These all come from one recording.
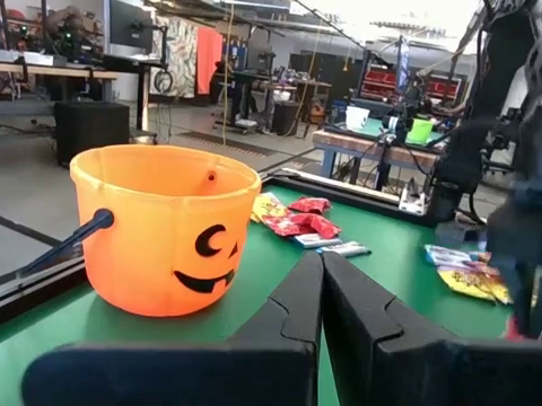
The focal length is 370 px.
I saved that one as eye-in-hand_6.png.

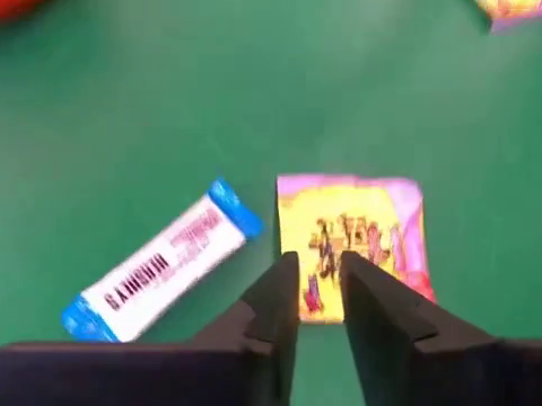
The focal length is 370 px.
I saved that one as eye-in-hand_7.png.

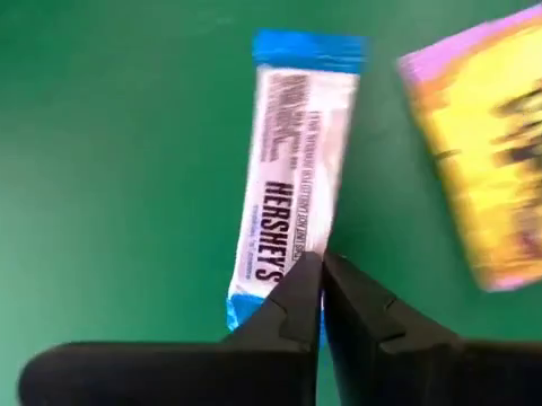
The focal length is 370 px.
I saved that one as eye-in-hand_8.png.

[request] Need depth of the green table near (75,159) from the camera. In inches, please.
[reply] 5.4
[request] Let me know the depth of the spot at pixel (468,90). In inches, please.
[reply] 4.1
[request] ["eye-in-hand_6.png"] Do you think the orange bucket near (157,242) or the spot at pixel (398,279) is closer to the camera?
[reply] orange bucket near (157,242)
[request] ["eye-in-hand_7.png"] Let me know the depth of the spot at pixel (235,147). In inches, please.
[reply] 8.3
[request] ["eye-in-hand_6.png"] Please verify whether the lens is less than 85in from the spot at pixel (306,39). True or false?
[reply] False
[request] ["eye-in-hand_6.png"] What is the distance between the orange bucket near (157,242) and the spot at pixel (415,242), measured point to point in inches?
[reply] 18.7
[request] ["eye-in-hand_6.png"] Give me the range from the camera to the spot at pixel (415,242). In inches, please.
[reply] 24.5
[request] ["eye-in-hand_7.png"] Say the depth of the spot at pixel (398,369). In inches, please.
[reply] 2.5
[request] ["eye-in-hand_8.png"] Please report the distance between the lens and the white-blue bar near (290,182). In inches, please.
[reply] 4.3
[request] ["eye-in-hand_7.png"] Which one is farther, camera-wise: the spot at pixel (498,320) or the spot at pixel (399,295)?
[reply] spot at pixel (498,320)
